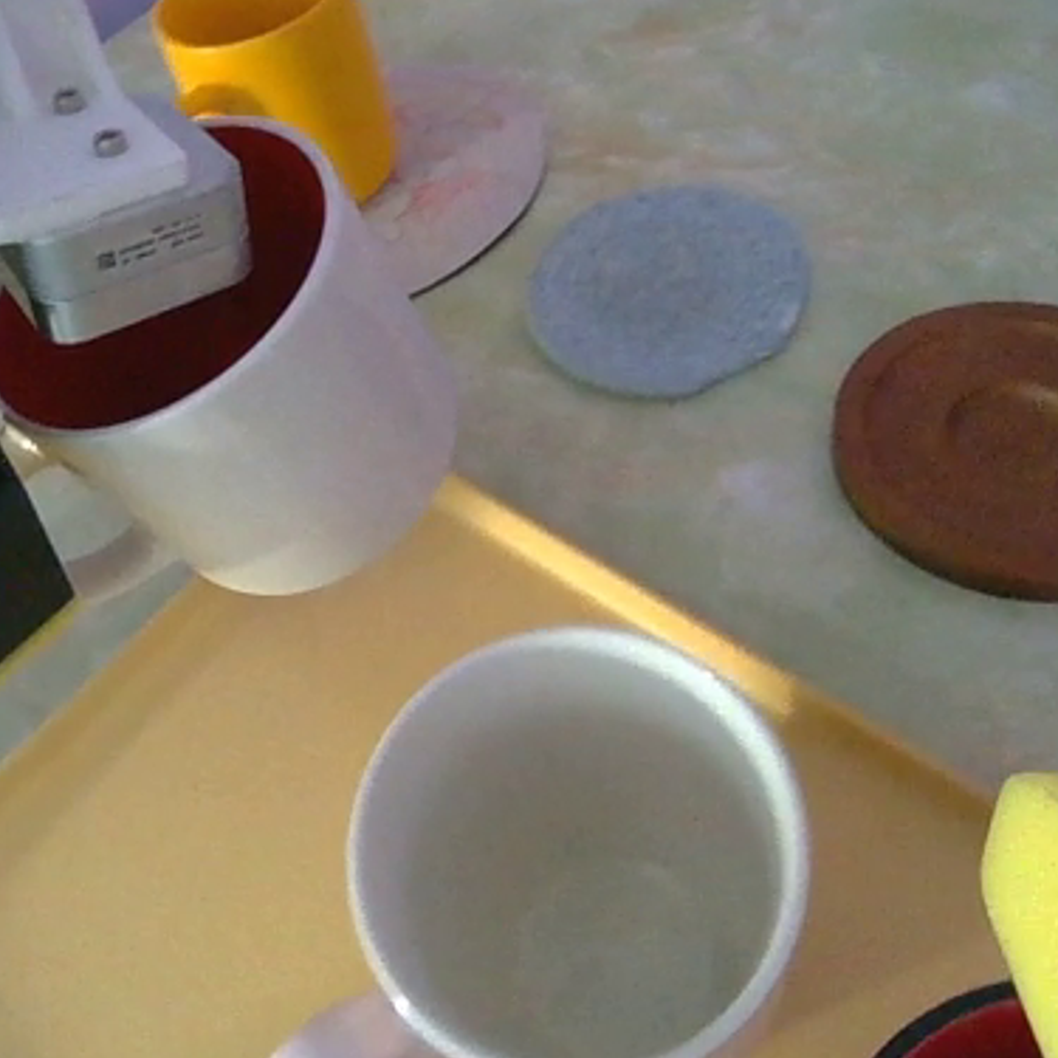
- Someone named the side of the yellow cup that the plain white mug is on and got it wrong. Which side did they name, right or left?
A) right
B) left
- B
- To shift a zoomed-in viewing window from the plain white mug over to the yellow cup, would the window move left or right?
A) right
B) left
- B
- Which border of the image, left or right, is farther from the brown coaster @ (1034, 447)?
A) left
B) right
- A
